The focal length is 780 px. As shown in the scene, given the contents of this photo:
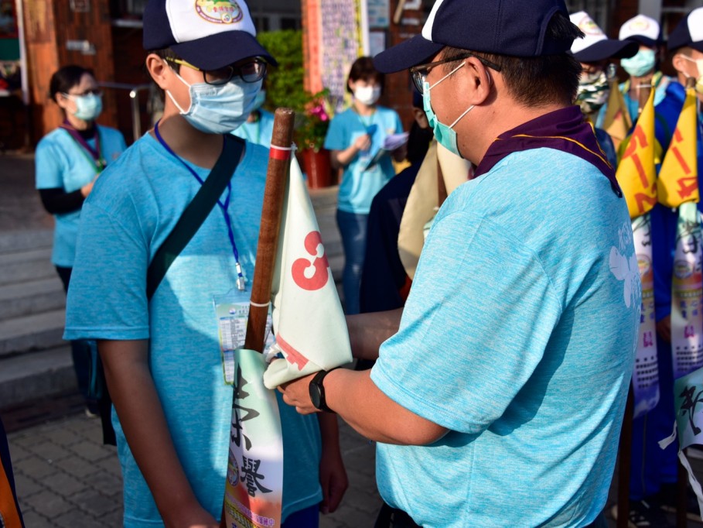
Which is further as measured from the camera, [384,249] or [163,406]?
[384,249]

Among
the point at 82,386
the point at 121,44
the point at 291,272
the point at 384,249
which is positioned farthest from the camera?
the point at 121,44

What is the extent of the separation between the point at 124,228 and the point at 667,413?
3.15 metres

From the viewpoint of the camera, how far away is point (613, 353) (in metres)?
1.47

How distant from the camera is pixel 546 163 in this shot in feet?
4.56

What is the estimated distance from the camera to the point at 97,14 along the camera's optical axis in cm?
1244

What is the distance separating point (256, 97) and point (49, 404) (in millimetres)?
3874

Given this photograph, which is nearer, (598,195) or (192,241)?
(598,195)

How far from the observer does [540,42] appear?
4.80ft

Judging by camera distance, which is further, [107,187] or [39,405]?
[39,405]

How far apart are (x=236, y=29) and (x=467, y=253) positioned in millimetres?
1119

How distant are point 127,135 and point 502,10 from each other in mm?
13271

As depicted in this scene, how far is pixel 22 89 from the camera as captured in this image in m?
13.3

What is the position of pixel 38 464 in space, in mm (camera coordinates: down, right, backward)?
(1153, -1800, -4513)

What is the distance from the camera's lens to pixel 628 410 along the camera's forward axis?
10.7 feet

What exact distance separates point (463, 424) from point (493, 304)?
223mm

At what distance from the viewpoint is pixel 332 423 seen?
2342 millimetres

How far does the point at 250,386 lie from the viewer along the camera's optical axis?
69.9 inches

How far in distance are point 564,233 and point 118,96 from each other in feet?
43.9

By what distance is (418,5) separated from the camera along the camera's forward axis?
1116cm

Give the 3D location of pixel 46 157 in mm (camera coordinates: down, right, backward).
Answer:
(-686, -1964, -5062)

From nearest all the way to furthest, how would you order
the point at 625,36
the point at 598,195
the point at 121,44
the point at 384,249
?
1. the point at 598,195
2. the point at 384,249
3. the point at 625,36
4. the point at 121,44

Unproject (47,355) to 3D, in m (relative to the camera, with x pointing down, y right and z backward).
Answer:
(0.68, -2.27, -5.85)
